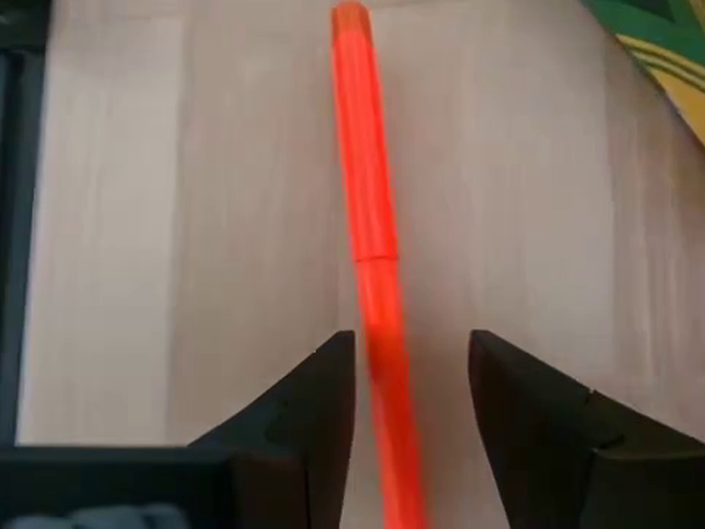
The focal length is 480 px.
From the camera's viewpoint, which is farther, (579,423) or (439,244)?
(439,244)

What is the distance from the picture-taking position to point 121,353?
13.1 centimetres

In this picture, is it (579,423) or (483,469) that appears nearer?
(579,423)

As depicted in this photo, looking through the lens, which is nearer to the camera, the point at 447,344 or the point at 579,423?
the point at 579,423

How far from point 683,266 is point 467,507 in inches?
3.01

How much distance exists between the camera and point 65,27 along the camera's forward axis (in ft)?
0.486

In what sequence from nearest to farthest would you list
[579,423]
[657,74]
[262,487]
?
1. [262,487]
2. [579,423]
3. [657,74]

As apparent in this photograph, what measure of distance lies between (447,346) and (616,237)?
0.049 meters

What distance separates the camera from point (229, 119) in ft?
0.441

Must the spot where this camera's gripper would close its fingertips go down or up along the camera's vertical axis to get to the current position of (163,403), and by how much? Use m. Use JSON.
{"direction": "down", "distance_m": 0.018}

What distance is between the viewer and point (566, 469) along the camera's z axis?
63 mm

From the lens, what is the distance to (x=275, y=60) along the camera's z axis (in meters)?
0.135

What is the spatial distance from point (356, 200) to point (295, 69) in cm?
4.8

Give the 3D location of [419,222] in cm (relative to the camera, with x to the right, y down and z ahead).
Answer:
(1.7, -1.1, 12.2)

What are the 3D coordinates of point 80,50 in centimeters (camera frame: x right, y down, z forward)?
(-8.3, -6.5, 14.6)

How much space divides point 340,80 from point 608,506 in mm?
99

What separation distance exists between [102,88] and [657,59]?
14.9cm

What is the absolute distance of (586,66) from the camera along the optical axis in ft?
0.392

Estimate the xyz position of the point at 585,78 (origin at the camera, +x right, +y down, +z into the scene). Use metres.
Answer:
(0.059, -0.047, 0.119)

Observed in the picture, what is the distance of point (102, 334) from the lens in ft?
0.436

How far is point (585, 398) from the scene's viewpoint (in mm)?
71

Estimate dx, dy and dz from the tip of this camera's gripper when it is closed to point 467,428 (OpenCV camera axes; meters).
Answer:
(0.014, 0.020, 0.005)

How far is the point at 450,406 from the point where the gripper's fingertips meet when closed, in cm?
1.9

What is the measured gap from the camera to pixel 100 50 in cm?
14.5

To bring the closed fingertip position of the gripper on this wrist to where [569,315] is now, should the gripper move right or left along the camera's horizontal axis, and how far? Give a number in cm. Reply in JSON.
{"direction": "right", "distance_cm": 3.9}

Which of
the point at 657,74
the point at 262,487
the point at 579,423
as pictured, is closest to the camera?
the point at 262,487
